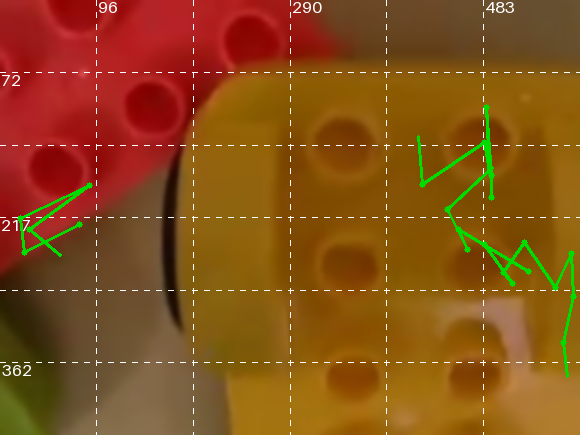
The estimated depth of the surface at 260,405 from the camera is 12.3 centimeters.
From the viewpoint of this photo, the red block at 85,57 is 12.3 centimeters away.
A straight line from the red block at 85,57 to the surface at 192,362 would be 5.4 centimeters long.
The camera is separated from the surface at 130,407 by 15.3 centimeters.
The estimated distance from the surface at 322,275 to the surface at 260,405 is 2.4 centimeters.
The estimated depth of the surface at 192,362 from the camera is 14.9 centimeters.
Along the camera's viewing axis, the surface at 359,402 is 11.8 centimeters out.
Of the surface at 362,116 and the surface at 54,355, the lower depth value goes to the surface at 362,116.
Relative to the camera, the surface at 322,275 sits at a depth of 11.0 centimeters.
